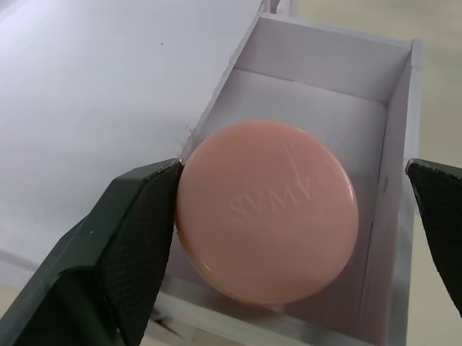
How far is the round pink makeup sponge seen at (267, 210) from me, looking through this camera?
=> About 85 millimeters.
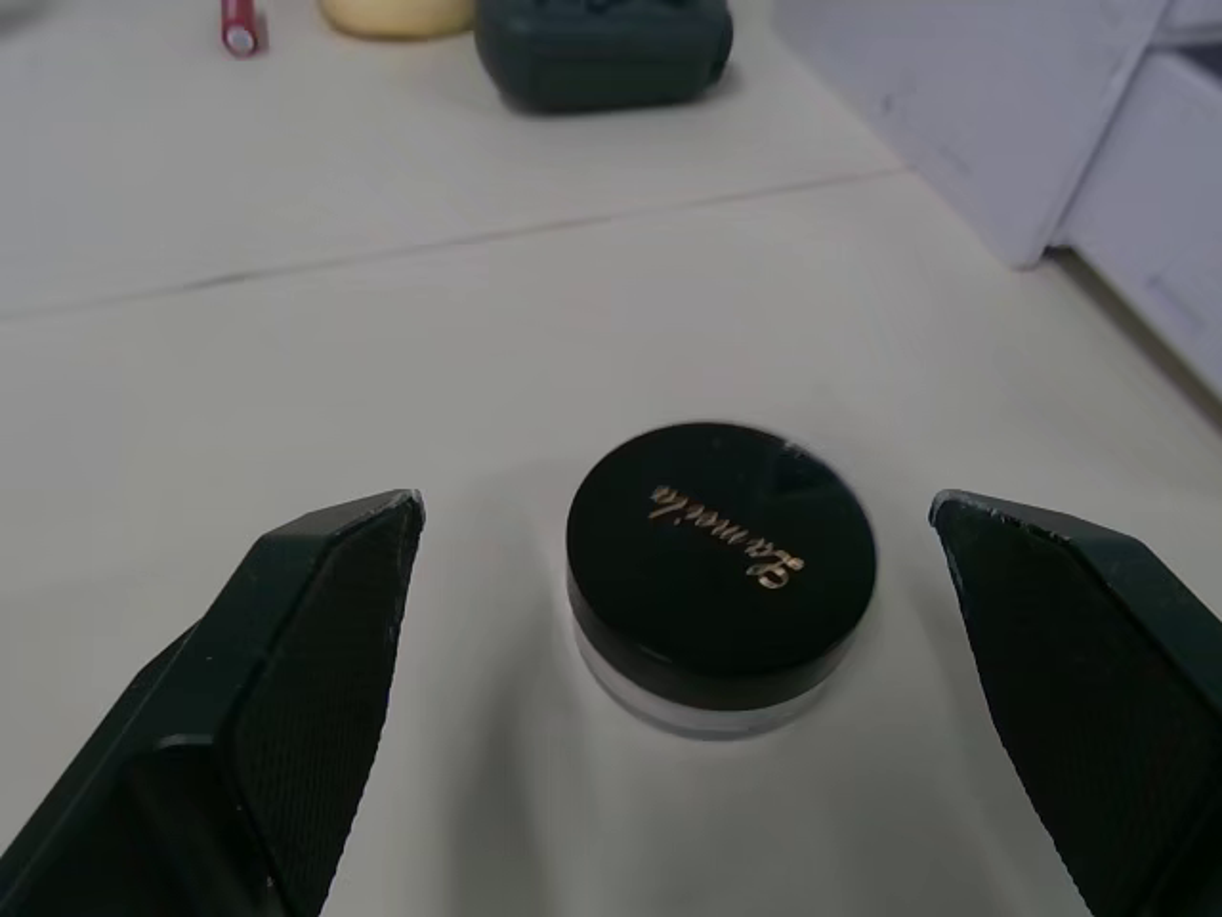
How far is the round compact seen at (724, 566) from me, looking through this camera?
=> About 123 millimeters.
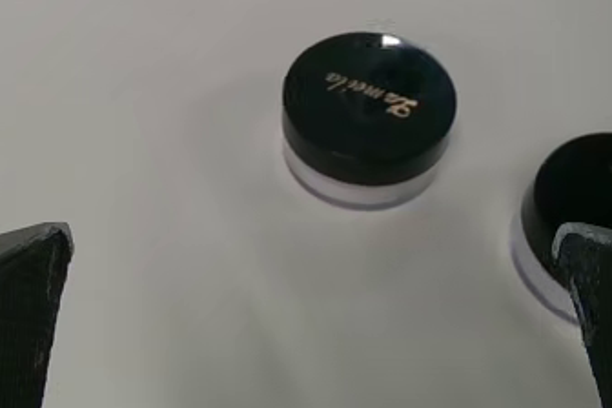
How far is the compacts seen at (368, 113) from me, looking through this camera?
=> About 217 millimeters.
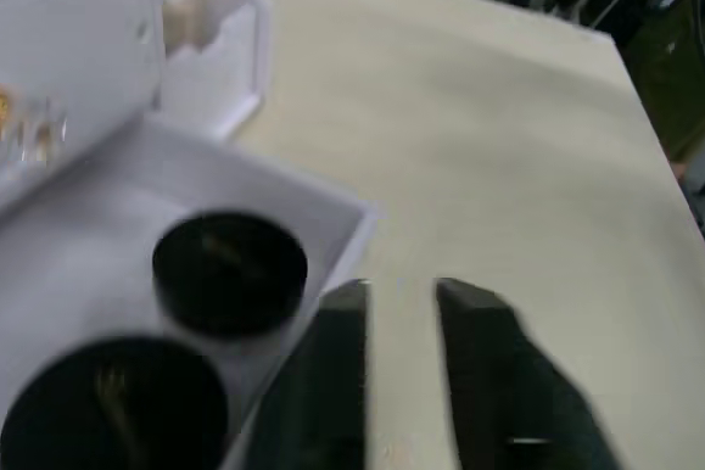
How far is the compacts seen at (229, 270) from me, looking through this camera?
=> About 160 millimeters.
